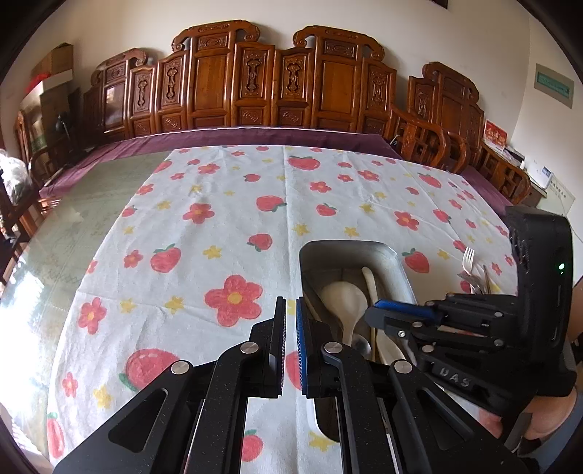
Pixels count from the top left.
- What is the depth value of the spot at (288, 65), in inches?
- I'd estimate 35.9 in.
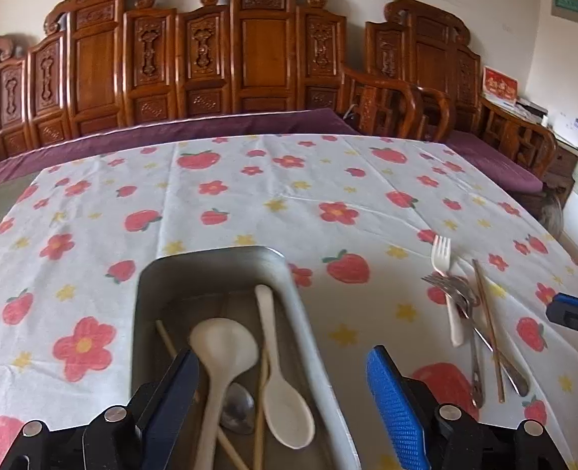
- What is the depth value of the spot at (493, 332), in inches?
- I'd estimate 10.4 in.
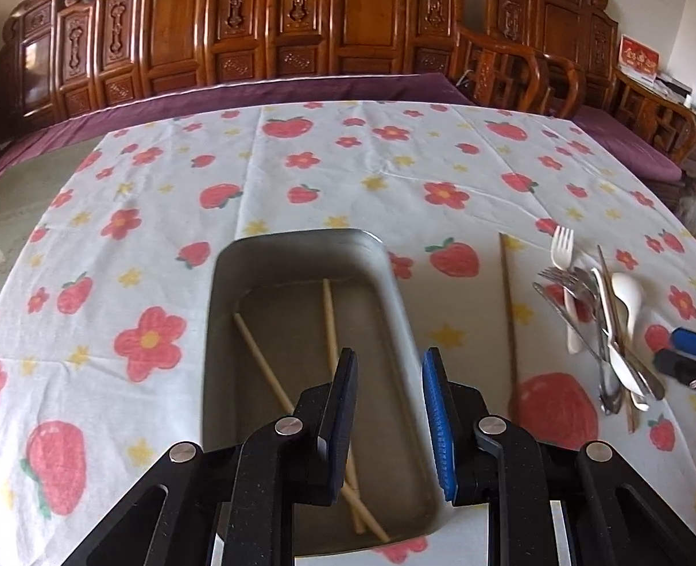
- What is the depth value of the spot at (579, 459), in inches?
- I'd estimate 2.3 in.
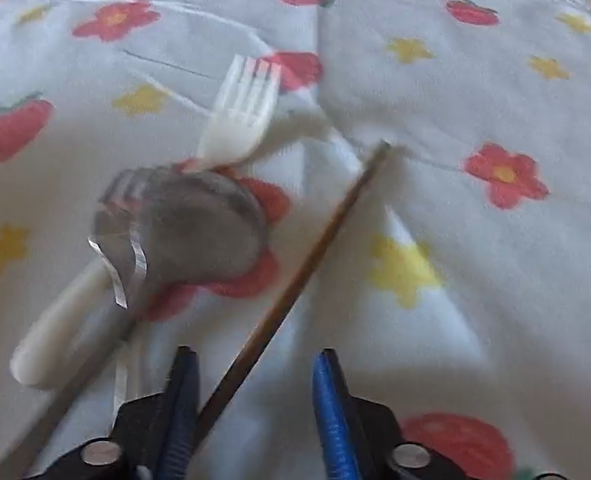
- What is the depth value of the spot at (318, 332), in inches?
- I'd estimate 5.5 in.
